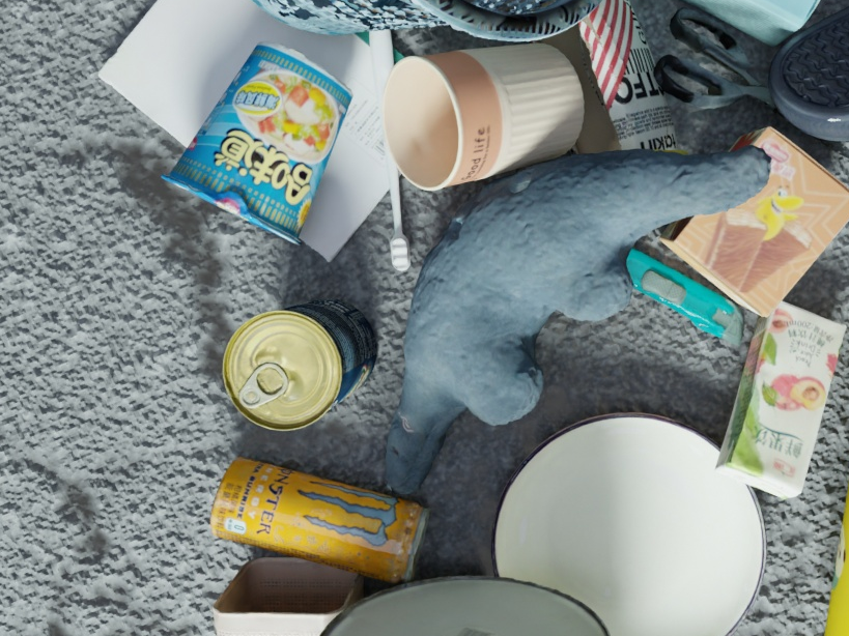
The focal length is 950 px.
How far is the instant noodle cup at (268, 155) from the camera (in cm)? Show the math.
Edges: (303, 56), (225, 210)
Real span: about 11.4 cm
Span in pixels = sqrt((303 - 225)^2 + (210 - 56)^2) = 173 px
Depth = focal length * real span / span in pixels = 950 * 11.4 / 173 = 62.6 cm
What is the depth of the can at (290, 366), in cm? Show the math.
Edges: (222, 365), (375, 365)
Real span: about 10.3 cm
Span in pixels = 375 - 222 = 153 px
Depth = focal length * real span / span in pixels = 950 * 10.3 / 153 = 64.0 cm
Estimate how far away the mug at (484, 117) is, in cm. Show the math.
Edges: (383, 117), (583, 117)
Real span: about 13.1 cm
Span in pixels = 583 - 383 = 200 px
Depth = focal length * real span / span in pixels = 950 * 13.1 / 200 = 62.2 cm
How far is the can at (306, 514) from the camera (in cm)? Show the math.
Edges: (216, 494), (418, 548)
Real span: about 14.9 cm
Span in pixels = sqrt((418 - 216)^2 + (548 - 494)^2) = 209 px
Depth = focal length * real span / span in pixels = 950 * 14.9 / 209 = 67.7 cm
